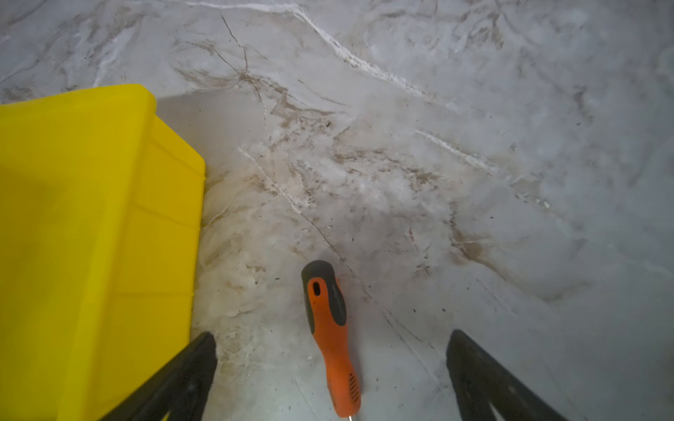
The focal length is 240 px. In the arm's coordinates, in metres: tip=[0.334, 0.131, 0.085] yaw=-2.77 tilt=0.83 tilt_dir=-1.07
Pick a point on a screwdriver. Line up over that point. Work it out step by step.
Screwdriver: pixel (324, 299)
Where the gripper would land: (345, 330)
Error right in the image: about -0.013 m
Error up in the image: about 0.017 m
Image right, in the arm's axes = (cos(yaw), sin(yaw)) = (cos(-2.77), sin(-2.77)) = (-0.932, -0.363)
Image up, in the arm's axes = (-sin(yaw), cos(yaw)) = (0.363, -0.932)
Move = error right * image right + error up * image up = -0.013 * (-0.932, -0.363) + 0.017 * (0.363, -0.932) = (0.018, -0.011) m
Target = tip + move = (0.334, 0.131) + (0.018, -0.011) = (0.352, 0.120) m
Length of the move = sqrt(0.018^2 + (-0.011)^2) = 0.021 m
Lined up already (within 0.02 m)? 0.021 >= 0.02, so no
